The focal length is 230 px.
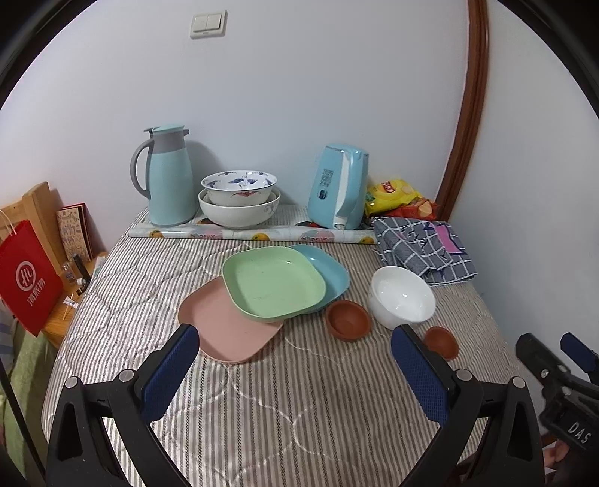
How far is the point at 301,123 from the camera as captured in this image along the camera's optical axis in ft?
1.734

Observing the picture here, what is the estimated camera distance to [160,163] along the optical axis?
413 mm

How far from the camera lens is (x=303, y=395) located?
260mm

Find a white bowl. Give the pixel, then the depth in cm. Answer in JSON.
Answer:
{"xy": [403, 298], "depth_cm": 38.4}

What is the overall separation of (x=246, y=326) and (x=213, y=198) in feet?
0.971

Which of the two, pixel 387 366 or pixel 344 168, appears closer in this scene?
pixel 387 366

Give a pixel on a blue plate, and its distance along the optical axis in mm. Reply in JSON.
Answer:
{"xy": [330, 272], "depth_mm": 430}

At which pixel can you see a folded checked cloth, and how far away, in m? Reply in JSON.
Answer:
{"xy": [423, 244], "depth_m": 0.500}

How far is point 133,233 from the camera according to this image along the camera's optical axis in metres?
0.450

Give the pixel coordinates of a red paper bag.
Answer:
[28,277]

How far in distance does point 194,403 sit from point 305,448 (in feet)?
0.478

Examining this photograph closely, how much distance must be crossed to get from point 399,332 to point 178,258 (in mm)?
437

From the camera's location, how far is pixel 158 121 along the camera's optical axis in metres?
0.453

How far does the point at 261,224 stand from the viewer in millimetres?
550

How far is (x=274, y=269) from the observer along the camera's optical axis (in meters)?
0.380

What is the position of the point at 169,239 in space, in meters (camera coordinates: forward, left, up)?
(0.470, 0.290, 0.049)

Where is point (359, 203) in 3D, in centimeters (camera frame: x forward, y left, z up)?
(53.4, -15.6, 13.9)

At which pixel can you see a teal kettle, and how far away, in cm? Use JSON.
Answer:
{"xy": [339, 185], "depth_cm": 49.4}

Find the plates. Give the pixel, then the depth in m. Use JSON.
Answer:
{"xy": [349, 320], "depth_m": 0.357}

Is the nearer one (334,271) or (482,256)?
(334,271)

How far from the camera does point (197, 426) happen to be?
0.205 m

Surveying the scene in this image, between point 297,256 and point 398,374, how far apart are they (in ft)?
0.824
